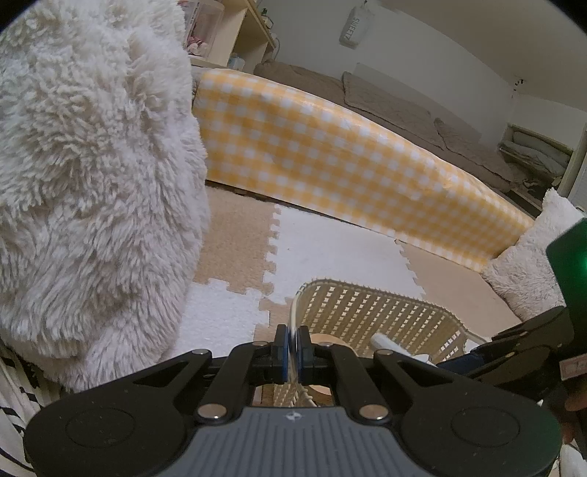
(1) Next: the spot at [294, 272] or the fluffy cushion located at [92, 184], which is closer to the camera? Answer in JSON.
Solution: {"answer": "fluffy cushion located at [92, 184]"}
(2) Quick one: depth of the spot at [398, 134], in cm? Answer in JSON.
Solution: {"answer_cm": 138.2}
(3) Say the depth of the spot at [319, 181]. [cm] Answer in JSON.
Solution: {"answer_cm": 53.9}
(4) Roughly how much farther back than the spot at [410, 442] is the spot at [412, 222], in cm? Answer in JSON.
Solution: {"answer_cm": 53.8}
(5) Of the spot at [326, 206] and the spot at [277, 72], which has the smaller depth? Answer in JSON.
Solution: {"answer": "spot at [326, 206]"}
